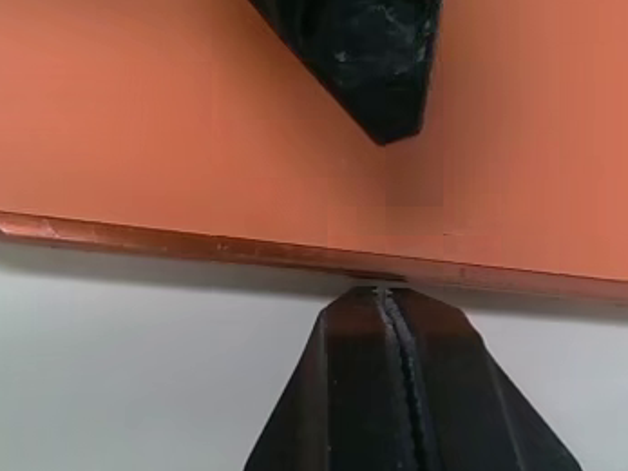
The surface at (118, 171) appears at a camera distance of 8.6 centimetres.
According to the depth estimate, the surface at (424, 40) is 8.0 centimetres from the camera.
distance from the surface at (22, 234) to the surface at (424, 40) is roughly 5.1 centimetres
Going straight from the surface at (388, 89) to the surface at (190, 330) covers 4.1 centimetres.
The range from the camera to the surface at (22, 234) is 8.3 centimetres.
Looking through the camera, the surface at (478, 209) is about 10.0 centimetres away.
